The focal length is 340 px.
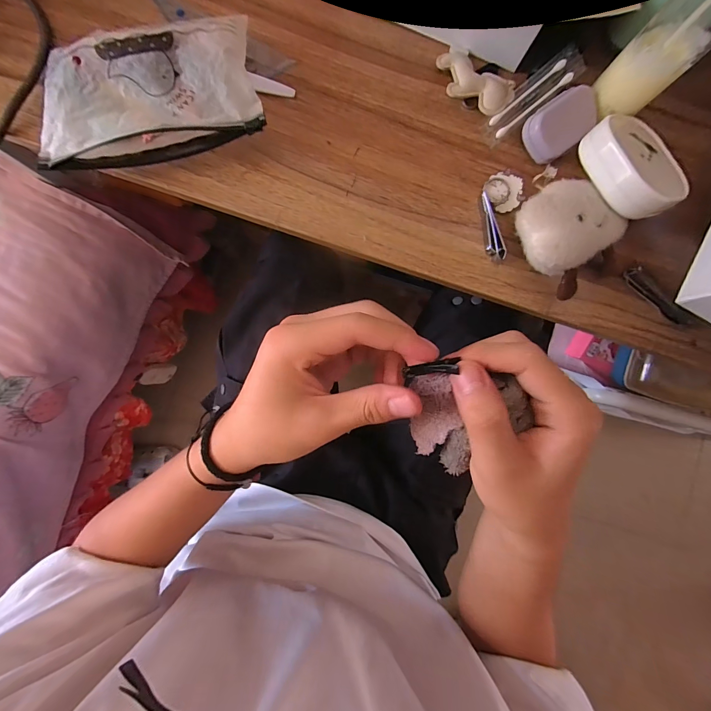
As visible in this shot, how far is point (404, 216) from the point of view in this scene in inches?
11.16

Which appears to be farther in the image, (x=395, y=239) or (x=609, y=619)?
(x=609, y=619)

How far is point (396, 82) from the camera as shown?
0.946ft

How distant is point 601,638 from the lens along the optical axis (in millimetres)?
1236

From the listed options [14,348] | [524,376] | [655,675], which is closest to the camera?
[524,376]

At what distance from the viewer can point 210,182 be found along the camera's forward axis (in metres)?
0.275

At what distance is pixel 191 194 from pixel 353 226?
0.440ft

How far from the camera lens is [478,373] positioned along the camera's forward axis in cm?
17.1

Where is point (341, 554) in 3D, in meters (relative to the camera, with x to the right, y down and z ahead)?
(-0.015, 0.209, 0.352)

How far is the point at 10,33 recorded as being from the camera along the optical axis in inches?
10.81

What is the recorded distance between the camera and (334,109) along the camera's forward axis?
0.283 meters

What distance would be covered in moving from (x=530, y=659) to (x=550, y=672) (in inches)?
0.80

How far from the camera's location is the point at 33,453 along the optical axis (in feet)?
1.742

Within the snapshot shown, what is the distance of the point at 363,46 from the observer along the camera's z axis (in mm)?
287

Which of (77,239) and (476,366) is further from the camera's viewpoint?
(77,239)

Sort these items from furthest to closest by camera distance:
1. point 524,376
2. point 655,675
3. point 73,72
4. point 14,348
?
point 655,675 > point 14,348 > point 73,72 > point 524,376

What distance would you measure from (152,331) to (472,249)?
2.096 feet

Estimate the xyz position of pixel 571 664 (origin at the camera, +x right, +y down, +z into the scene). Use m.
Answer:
(0.799, 1.142, 1.242)

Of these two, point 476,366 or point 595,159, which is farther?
point 595,159

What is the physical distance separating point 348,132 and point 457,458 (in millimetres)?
270

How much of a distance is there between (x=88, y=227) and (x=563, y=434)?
611 millimetres

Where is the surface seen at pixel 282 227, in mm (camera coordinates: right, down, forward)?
(-60, -106, 277)

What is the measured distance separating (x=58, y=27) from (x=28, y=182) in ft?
0.815
